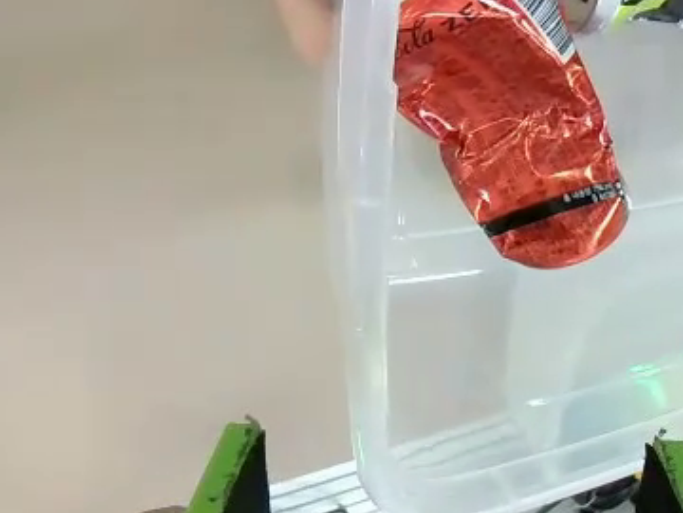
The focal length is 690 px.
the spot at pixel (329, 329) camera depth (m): 0.47
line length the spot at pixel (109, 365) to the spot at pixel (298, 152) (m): 0.18
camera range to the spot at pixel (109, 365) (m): 0.42
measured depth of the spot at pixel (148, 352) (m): 0.43
